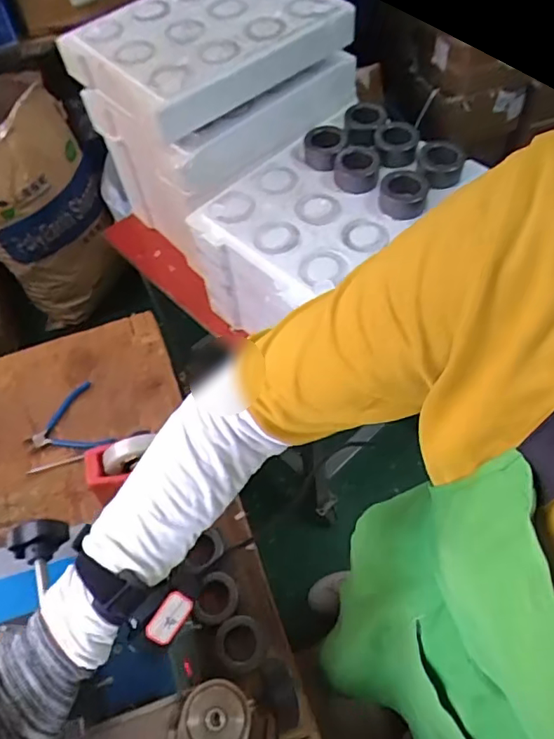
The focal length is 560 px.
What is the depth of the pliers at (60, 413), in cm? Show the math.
Opposite edges: (26, 440), (115, 440)
True span across the view ≈ 15.5 cm
Apparent span = 115 - 26 = 89 px
Depth = focal length * true span / apparent span = 560 * 15.5 / 89 = 97.5 cm
